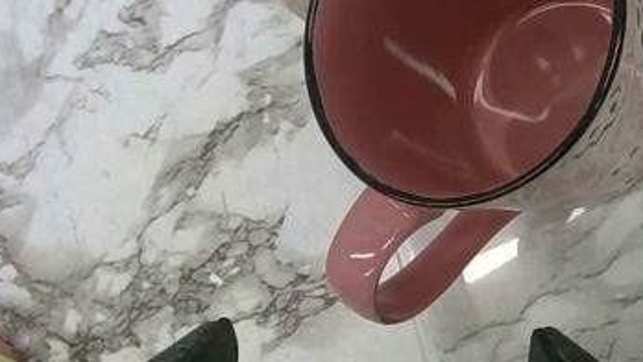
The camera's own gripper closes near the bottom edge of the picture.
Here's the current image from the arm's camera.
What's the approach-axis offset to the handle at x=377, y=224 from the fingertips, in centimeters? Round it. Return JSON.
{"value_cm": 5}
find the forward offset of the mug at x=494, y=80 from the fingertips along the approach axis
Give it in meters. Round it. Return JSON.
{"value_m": 0.16}
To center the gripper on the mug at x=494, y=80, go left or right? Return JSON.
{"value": "right"}
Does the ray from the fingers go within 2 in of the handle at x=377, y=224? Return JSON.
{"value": true}
